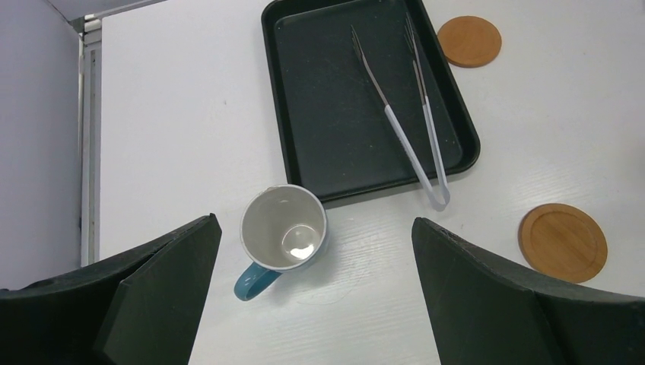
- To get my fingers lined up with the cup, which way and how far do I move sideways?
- left 4.8 cm
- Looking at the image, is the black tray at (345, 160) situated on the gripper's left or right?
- right
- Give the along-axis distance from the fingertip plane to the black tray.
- 21.8 cm
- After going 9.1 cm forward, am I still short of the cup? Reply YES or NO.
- YES
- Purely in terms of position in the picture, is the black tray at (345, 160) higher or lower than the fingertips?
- higher
